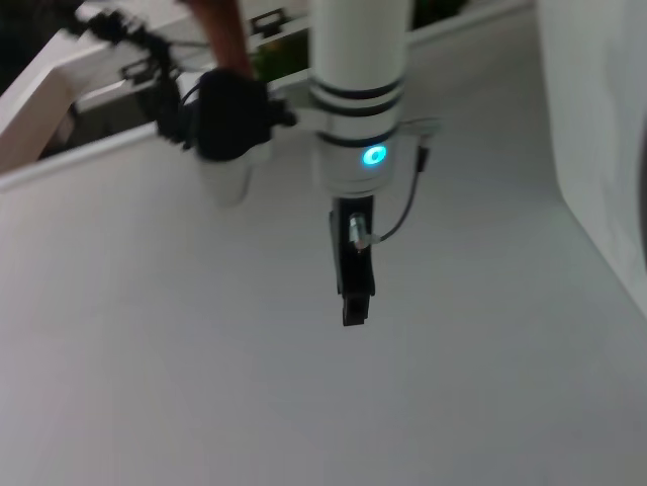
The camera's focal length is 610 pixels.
Taking the spot at x=100, y=437 as the closer one, how much farther is the spot at x=290, y=59? Round it. Tell me briefly.
56 centimeters, approximately.
which is deeper the spot at x=353, y=357 or the spot at x=409, y=450
Answer in a sentence.
The spot at x=353, y=357 lies farther out.
how far between the spot at x=409, y=450 and the spot at x=576, y=123
Round it. Answer in a sentence.
The distance is about 36 centimeters.
how about the spot at x=594, y=375, is it farther than 29 centimeters from the camera
yep
